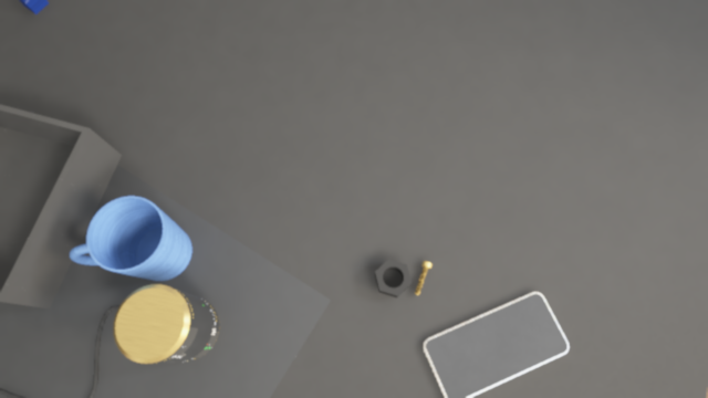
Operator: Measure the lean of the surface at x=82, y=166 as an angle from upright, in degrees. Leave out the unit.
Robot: 0
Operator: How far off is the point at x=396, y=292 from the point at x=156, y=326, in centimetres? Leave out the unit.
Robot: 26
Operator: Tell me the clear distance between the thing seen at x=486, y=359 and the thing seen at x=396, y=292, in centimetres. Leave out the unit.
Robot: 6
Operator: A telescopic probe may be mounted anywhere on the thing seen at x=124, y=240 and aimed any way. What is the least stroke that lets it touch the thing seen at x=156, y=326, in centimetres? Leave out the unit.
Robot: 2
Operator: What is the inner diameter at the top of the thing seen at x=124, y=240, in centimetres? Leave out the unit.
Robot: 8
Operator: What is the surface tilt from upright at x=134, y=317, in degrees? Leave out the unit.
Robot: 90
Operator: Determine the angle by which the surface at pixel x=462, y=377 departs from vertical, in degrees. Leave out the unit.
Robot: 90
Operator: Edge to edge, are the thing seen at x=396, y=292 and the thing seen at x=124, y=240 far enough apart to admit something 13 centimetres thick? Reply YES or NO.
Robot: YES
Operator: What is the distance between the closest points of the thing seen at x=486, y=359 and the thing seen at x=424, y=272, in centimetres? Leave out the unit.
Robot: 5
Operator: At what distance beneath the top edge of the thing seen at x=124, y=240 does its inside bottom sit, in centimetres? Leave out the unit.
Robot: 10
